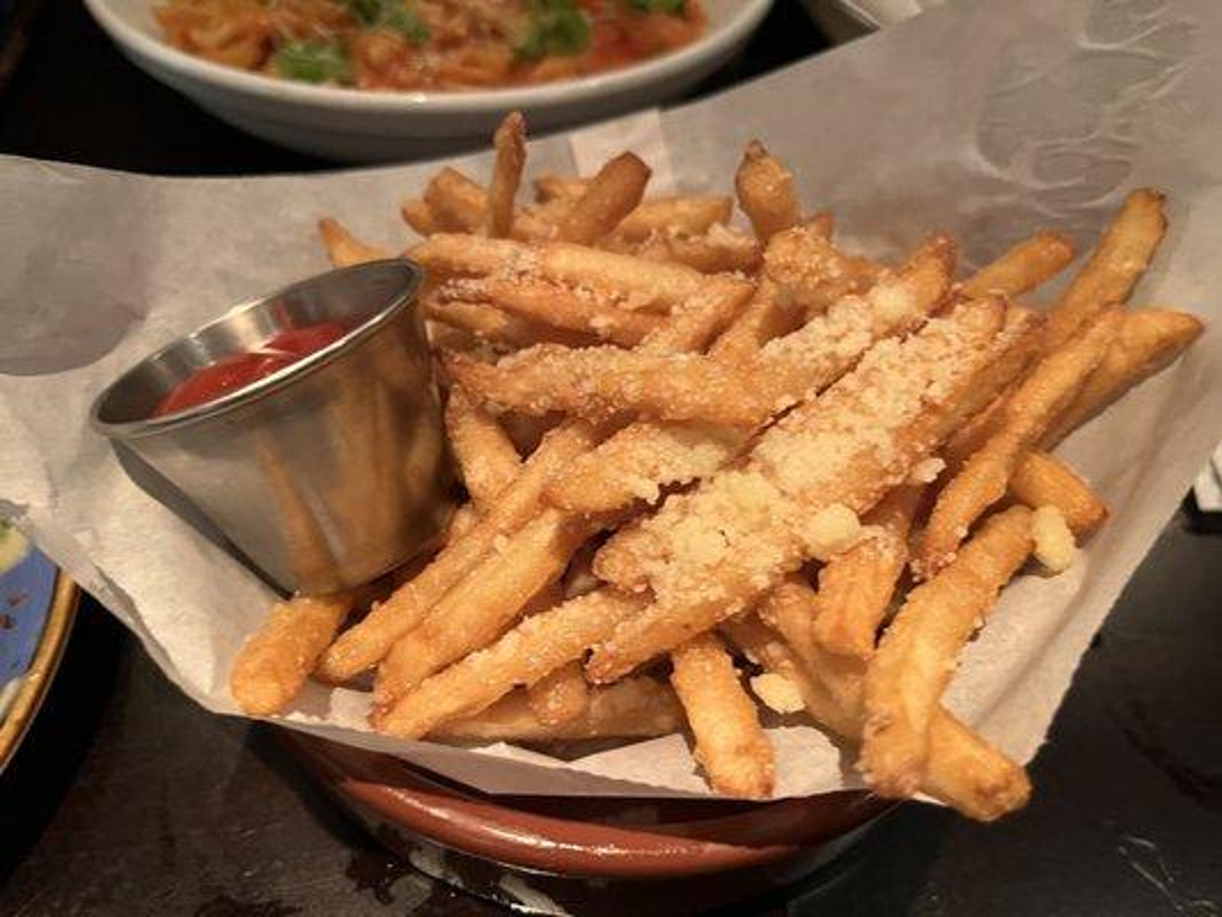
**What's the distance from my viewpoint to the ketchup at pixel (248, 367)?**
36.1 cm

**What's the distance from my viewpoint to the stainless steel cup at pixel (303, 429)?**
34.9 cm

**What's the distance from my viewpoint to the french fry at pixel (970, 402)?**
34.1 cm

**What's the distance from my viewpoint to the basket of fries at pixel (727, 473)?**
33.6 cm

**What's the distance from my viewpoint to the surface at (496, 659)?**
33.0 cm

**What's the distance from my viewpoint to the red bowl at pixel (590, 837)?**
33.5 cm

